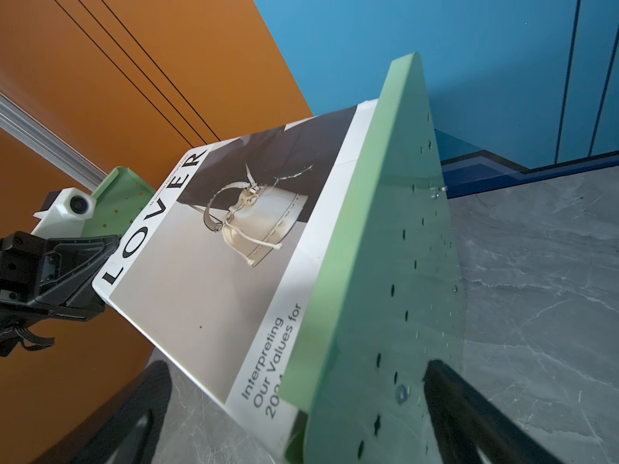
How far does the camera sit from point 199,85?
433mm

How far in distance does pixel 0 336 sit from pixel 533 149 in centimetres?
71.7

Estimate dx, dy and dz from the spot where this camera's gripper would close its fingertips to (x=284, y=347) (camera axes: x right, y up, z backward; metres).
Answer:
(-0.003, 0.007, -0.006)

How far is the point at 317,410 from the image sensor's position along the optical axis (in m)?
0.075

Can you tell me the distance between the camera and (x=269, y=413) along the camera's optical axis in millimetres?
91

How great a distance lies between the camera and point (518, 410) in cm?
31.7

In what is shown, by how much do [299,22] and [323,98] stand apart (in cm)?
10.4

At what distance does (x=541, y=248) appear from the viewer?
1.291 ft

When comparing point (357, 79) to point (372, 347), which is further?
point (357, 79)

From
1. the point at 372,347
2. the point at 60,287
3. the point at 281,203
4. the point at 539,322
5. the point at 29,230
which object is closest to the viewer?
the point at 372,347

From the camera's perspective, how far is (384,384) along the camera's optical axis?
0.390 feet

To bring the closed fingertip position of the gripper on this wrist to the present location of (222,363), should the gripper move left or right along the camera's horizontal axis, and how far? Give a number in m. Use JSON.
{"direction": "left", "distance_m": 0.032}

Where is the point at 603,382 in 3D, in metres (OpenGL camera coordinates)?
(0.311, -0.149, -0.300)

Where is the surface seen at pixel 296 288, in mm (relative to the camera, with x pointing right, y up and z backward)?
(-6, -23, -114)

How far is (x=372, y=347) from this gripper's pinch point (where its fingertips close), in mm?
34

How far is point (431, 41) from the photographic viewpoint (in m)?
0.336

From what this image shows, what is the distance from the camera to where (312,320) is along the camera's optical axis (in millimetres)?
86

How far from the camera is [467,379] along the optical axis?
0.352 meters

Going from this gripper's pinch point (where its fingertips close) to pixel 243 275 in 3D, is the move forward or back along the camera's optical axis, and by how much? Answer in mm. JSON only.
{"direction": "forward", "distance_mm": 43}

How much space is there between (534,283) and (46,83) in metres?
0.901

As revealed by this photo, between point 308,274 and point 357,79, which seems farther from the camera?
point 357,79

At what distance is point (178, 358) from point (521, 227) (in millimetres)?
493

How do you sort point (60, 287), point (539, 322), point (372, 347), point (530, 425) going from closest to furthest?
point (372, 347) → point (60, 287) → point (530, 425) → point (539, 322)

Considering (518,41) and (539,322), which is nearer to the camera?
(518,41)

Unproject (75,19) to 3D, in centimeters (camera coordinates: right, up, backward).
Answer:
(-36.7, 31.2, -37.9)

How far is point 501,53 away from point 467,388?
407 millimetres

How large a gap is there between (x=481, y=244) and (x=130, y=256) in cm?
48.4
